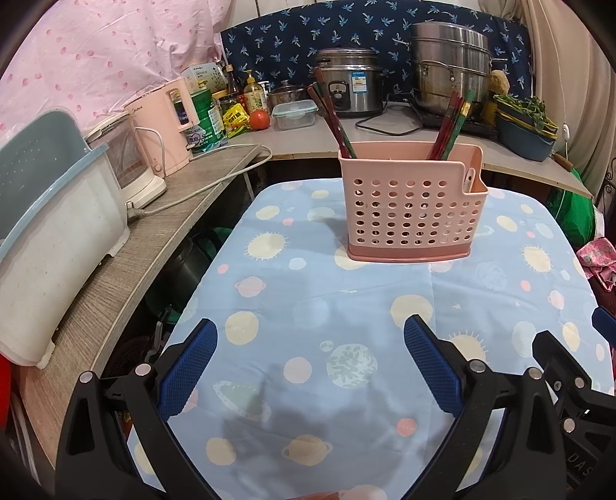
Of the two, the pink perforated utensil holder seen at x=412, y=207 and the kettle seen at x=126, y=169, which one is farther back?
the kettle

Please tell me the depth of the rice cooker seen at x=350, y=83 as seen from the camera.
The rice cooker seen at x=350, y=83 sits about 614 millimetres away.

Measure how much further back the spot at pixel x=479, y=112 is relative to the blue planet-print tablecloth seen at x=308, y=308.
239 millimetres behind.

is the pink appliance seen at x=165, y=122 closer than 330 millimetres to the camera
No

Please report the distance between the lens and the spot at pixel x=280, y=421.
Close to 185 millimetres.

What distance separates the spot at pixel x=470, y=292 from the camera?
Depth: 244 millimetres.

